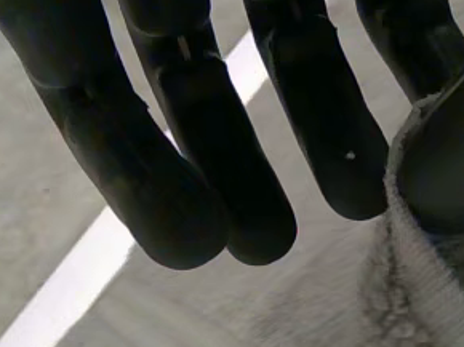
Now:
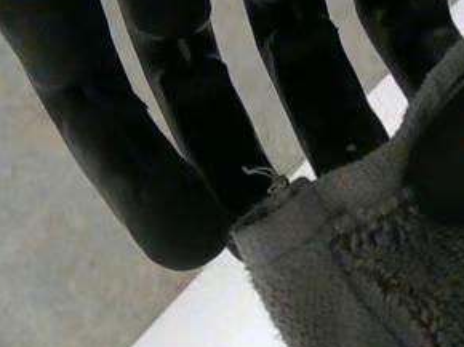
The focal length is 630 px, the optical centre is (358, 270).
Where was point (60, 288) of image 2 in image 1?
out of view
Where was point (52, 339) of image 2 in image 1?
out of view
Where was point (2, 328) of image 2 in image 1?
out of view
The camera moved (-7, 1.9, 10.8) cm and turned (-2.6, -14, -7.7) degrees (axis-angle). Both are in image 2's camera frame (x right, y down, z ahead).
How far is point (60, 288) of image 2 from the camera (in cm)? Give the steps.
Same point in image 1: out of view, so can't triangulate
Estimated depth ≈ 48.0 cm
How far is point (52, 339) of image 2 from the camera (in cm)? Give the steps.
Same point in image 1: out of view, so can't triangulate
Estimated depth ≈ 48.7 cm
